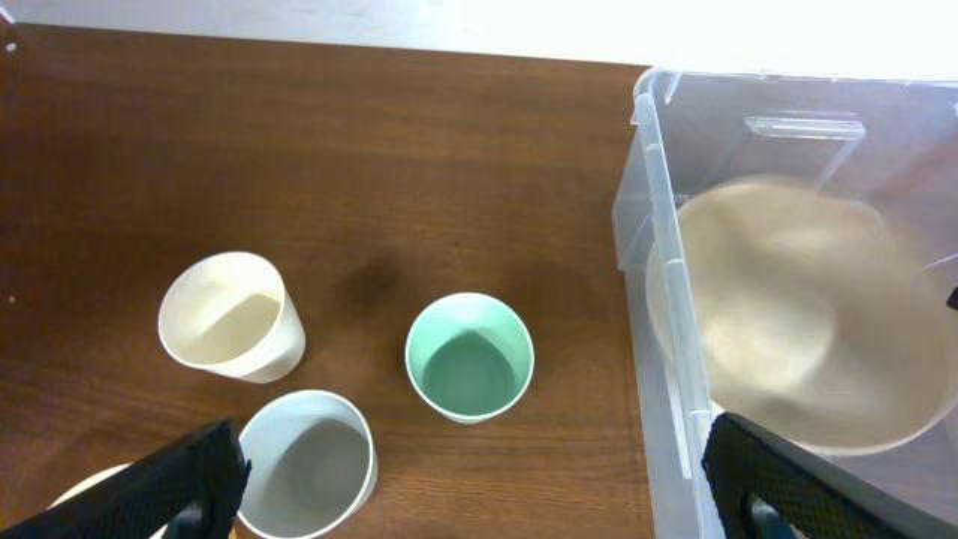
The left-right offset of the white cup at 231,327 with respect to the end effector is 175 millimetres left.
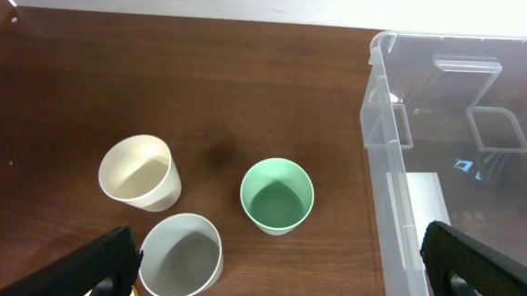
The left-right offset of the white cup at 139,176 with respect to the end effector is 175 millimetres left.
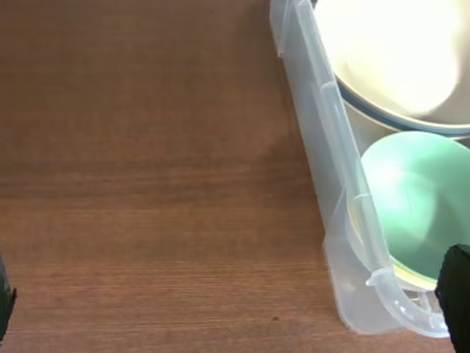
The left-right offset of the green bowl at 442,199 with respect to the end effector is 177 millimetres right.
